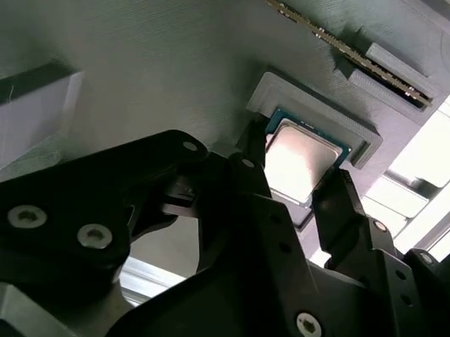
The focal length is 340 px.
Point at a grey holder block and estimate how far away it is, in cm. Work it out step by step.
Pixel: (274, 93)
Opposite edges: (256, 87), (375, 151)
Size in the image = sqrt((375 - 256)^2 + (151 - 87)^2) = 135 px
Physical size ≈ 5.8 cm
Depth = focal length * physical size / size in the image = 340 * 5.8 / 135 = 14.6 cm
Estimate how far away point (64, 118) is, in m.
0.151
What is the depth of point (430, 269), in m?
0.106
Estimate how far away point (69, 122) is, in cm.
15.4
